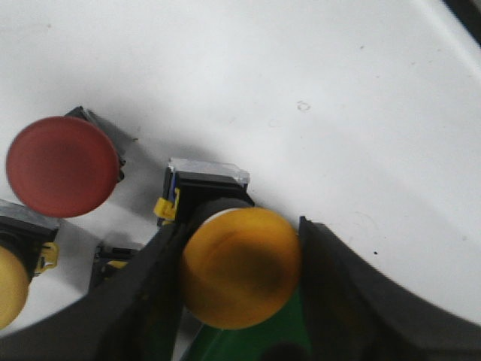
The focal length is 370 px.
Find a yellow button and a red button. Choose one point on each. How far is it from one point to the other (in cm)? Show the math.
Yellow button: at (239, 270), depth: about 10.9 cm
Red button: at (62, 162), depth: about 13.7 cm
Gap in the image plane: about 7.3 cm
Depth gap = 13.7 - 10.9 = 2.8 cm
Total distance = sqrt(gap in the image plane^2 + depth gap^2) = sqrt(7.3^2 + 2.8^2) = 7.8 cm
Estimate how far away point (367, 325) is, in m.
0.073
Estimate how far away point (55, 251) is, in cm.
17.6
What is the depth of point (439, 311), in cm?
7.2
